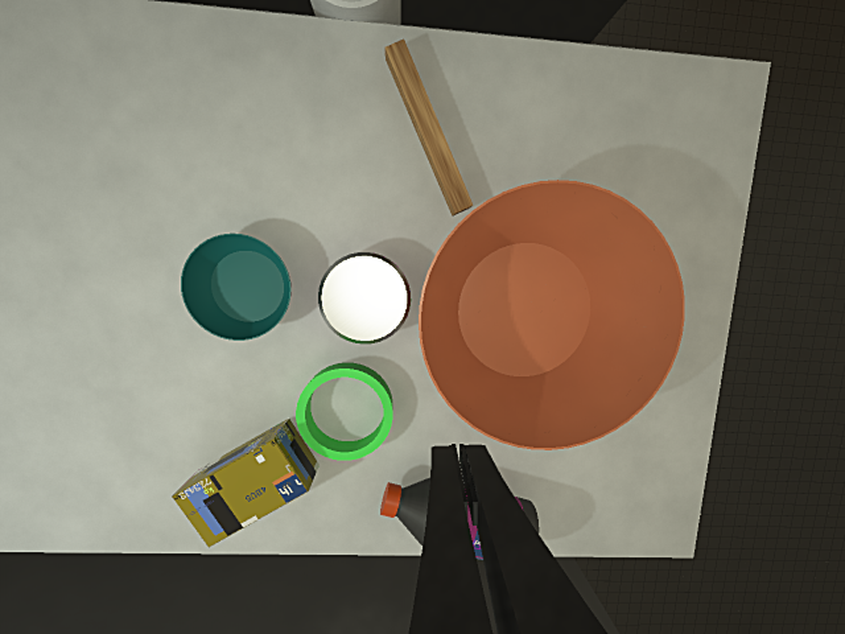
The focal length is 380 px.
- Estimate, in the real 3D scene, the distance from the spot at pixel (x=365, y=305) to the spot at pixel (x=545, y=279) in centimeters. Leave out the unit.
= 18.2
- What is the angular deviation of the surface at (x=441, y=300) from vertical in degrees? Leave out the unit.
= 31
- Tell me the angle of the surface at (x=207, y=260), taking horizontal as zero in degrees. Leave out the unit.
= 59
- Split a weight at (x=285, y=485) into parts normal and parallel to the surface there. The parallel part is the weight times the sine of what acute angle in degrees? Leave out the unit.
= 0
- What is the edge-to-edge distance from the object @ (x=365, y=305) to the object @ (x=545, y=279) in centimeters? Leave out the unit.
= 2.6
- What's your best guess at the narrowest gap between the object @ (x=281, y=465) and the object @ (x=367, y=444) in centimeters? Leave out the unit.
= 1.1
